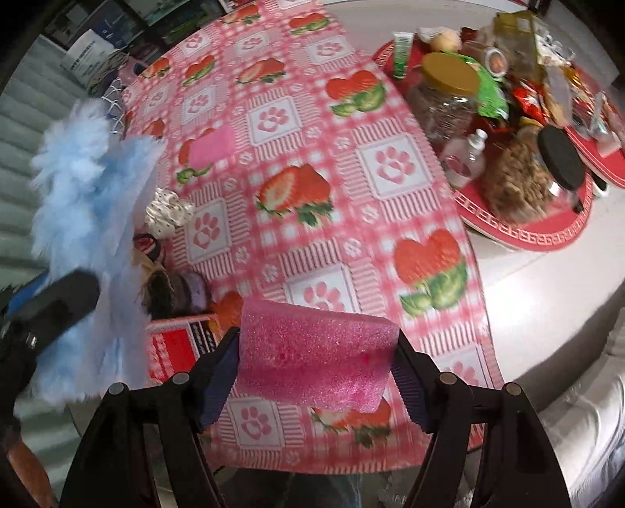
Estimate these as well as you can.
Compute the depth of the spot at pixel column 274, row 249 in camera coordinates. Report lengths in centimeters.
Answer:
Maybe 26.3 cm.
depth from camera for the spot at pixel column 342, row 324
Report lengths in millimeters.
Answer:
Its depth is about 99 mm.
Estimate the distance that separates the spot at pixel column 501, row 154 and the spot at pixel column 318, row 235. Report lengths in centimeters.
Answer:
It comes to 39.3 cm.
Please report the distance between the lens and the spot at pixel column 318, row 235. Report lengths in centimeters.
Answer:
Approximately 25.6 cm.
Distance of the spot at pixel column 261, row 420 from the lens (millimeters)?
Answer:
248 mm from the camera.
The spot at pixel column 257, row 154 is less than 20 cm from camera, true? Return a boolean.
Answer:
False
